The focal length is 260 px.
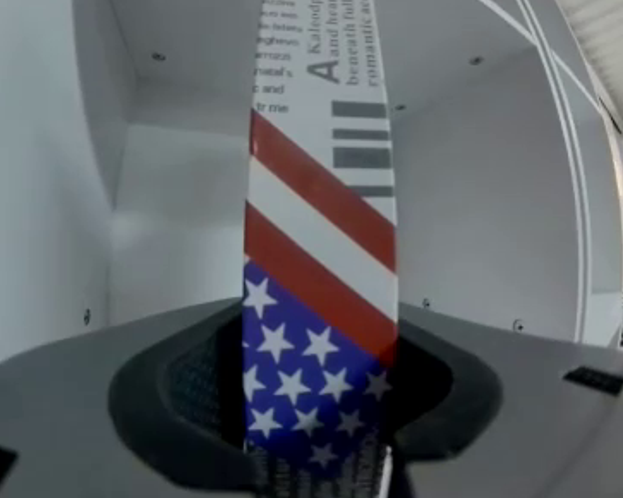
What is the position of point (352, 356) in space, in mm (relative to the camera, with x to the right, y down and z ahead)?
(10, 27, 67)

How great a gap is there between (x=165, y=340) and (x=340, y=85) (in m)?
0.08

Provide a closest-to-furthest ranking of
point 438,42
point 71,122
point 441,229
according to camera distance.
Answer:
point 71,122 → point 438,42 → point 441,229

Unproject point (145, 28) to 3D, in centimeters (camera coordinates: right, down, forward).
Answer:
(-15.3, -18.8, 14.9)

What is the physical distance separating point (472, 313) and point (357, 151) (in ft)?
0.97

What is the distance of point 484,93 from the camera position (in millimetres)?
223

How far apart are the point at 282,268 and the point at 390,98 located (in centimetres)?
31.7

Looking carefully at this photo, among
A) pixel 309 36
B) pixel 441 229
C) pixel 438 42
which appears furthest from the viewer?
pixel 441 229

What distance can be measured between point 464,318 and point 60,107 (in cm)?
42.3

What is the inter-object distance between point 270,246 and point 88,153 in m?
0.21

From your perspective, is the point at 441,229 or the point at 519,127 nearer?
the point at 519,127

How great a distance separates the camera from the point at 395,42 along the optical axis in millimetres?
180

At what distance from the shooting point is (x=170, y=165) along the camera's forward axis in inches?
10.30

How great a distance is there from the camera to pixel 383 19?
15.3cm

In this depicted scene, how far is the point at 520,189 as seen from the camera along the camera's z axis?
0.700ft

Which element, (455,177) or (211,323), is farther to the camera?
(455,177)

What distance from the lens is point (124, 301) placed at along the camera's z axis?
0.26 m

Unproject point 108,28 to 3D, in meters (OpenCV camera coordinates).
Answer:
(-0.171, -0.169, 0.125)

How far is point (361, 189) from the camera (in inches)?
2.50

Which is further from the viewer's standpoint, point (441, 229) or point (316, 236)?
point (441, 229)

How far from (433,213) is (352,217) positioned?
30.2cm

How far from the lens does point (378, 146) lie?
63 mm

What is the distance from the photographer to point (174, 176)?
265mm
